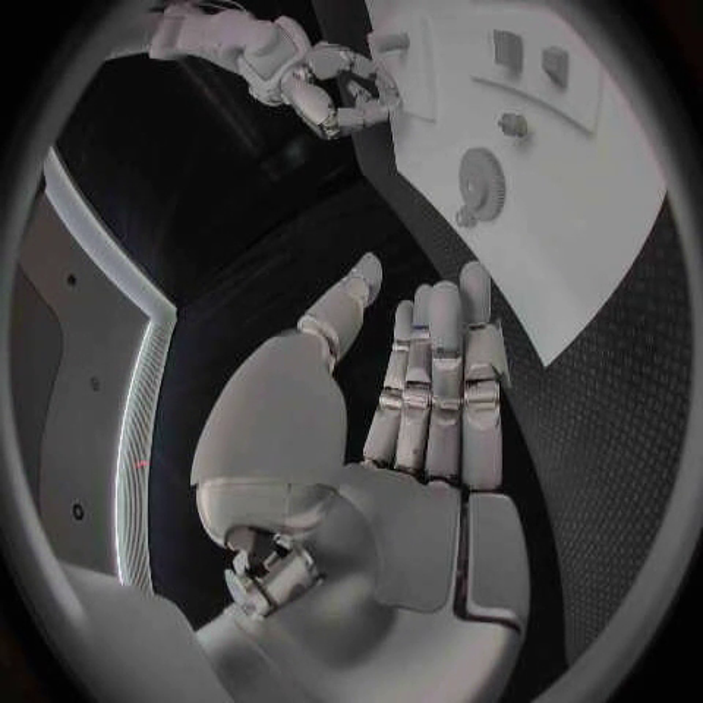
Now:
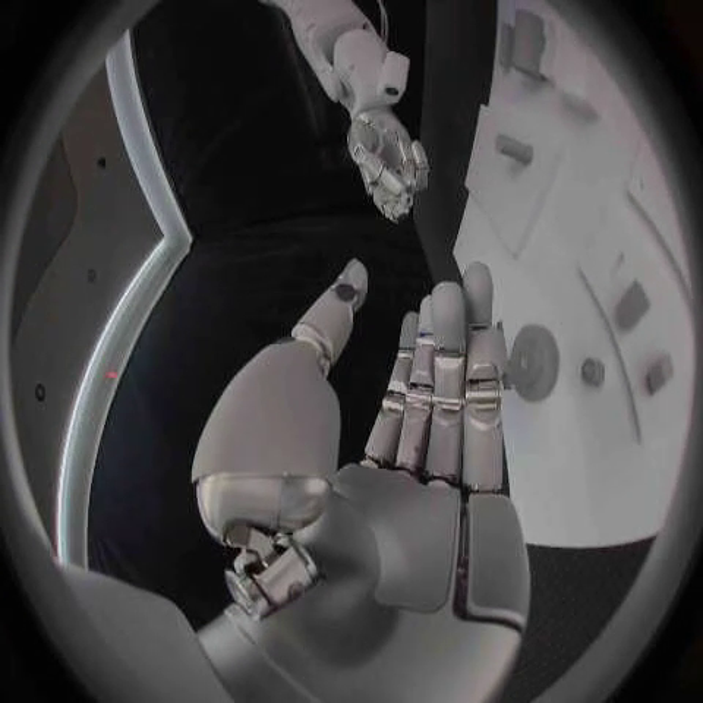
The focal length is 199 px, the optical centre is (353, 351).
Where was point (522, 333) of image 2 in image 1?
[462, 165]
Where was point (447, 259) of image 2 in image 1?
[394, 179]
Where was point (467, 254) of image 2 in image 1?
[407, 159]
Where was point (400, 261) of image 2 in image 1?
[368, 223]
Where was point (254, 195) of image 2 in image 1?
[218, 237]
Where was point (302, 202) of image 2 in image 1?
[264, 220]
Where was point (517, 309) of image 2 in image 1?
[454, 159]
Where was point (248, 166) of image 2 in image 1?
[204, 214]
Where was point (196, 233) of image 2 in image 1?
[178, 300]
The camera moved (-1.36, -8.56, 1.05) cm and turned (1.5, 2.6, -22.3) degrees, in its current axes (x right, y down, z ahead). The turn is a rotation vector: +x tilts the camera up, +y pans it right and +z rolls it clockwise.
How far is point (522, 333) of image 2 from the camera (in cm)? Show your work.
In image 1: (462, 165)
Lens distortion: too large to triangulate
Depth by eye ≈ 16.0 cm
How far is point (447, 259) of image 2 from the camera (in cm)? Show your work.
In image 1: (394, 179)
Lens distortion: too large to triangulate
Depth by eye ≈ 41.6 cm
